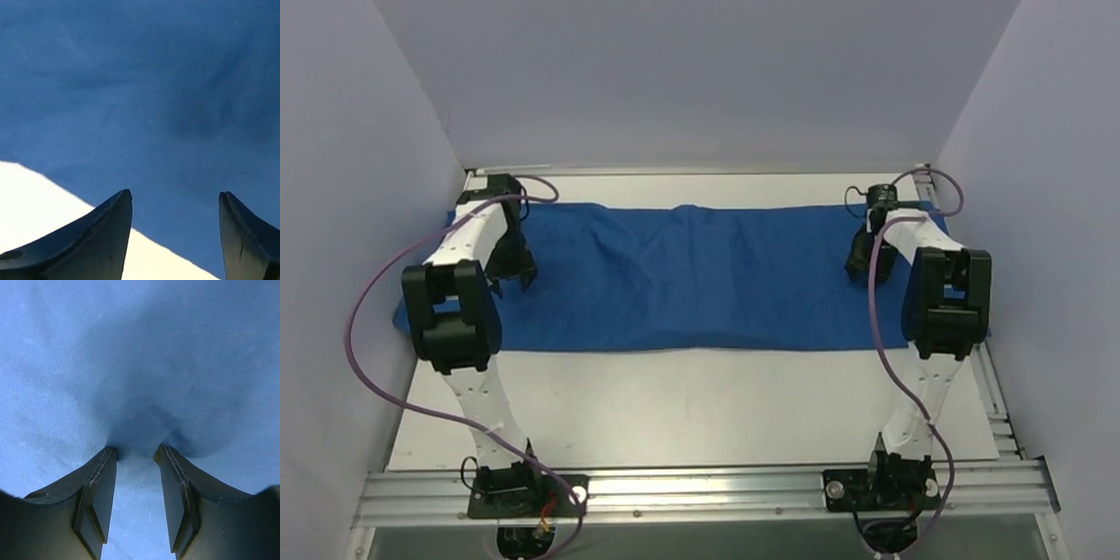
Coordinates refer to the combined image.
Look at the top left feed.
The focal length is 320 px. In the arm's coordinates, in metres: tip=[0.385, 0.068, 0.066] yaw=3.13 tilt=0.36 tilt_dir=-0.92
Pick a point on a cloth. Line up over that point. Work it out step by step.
Cloth: at (212, 70)
Spot straight below the gripper: (197, 145)
Error right in the picture ≈ 0.007 m
Error up in the picture ≈ 0.046 m
Picture right, in the arm's axes = (cos(yaw), sin(yaw)) = (cos(3.13), sin(3.13)) = (-1.000, 0.012)
Picture up, in the arm's axes = (-sin(yaw), cos(yaw)) = (-0.012, -1.000)
Move = error right × picture right + error up × picture up = 0.007 × (-1.000, 0.012) + 0.046 × (-0.012, -1.000) = (-0.008, -0.046) m
Target = tip + move = (0.385, 0.068) + (-0.008, -0.046) = (0.377, 0.022) m
Length of the move = √((-0.008)² + (-0.046)²) = 0.047 m
Lined up already (within 0.02 m)? 0.047 ≥ 0.02, so no
